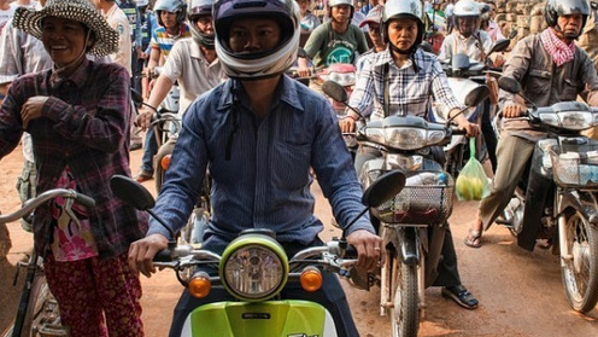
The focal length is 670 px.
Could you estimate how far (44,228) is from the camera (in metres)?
2.93

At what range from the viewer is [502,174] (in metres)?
5.01

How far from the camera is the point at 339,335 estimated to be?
7.39 feet

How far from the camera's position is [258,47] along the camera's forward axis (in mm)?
2301

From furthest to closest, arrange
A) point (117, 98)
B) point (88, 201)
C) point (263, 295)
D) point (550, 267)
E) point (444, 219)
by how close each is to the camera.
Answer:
point (550, 267), point (444, 219), point (117, 98), point (88, 201), point (263, 295)

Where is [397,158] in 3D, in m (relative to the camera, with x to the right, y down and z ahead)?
(0.56, -0.06, 3.83)

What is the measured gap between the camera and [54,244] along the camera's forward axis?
117 inches

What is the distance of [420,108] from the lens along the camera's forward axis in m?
4.46

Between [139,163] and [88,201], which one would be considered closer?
[88,201]

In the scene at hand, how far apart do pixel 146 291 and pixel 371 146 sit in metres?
1.99

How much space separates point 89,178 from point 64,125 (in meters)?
0.35

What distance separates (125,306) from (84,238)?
36 cm

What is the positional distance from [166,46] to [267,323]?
232 inches

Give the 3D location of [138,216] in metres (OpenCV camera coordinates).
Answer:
(-0.73, 0.22, 3.07)

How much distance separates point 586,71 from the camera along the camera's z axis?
4.77 meters

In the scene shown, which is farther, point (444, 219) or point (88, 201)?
point (444, 219)

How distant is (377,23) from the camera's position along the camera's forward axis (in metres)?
6.52

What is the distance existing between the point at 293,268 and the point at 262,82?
0.69 metres

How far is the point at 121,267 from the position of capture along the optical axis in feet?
10.0

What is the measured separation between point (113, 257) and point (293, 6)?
55.1 inches

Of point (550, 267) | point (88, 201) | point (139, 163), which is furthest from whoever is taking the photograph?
point (139, 163)

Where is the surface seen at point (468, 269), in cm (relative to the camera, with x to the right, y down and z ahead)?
(129, 77, 521)
